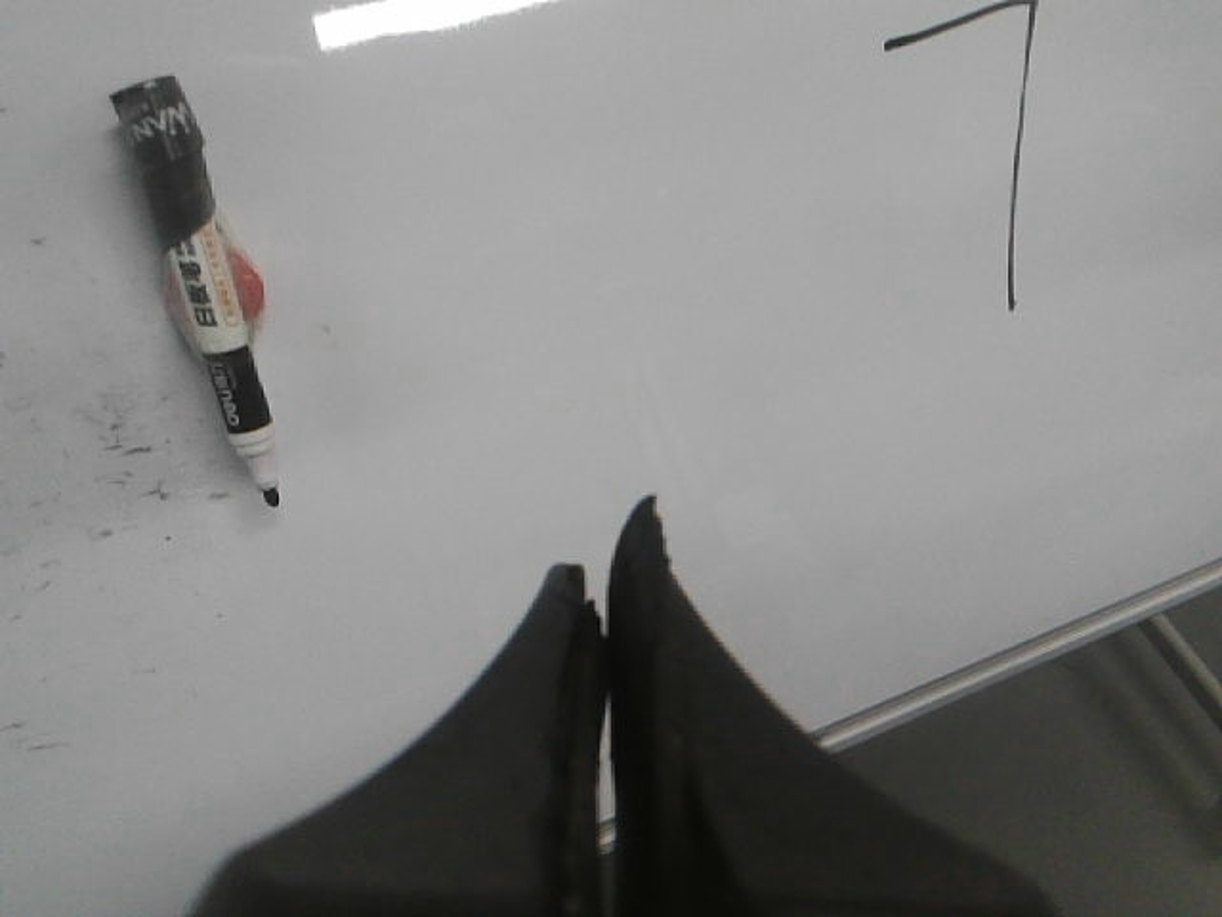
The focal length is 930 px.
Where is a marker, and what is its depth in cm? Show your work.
Position in the image: (214, 287)
Edge pixels: (130, 86), (274, 442)
Span in pixels = √((274 - 130)² + (442 - 86)²) = 384 px
Actual span ≈ 11.6 cm
Distance = focal length × actual span / span in pixels = 930 × 11.6 / 384 = 28.1 cm
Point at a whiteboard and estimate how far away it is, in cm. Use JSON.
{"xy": [592, 253], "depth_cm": 35.6}
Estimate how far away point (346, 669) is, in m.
0.38
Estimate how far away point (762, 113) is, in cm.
35.9
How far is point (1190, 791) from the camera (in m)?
1.15
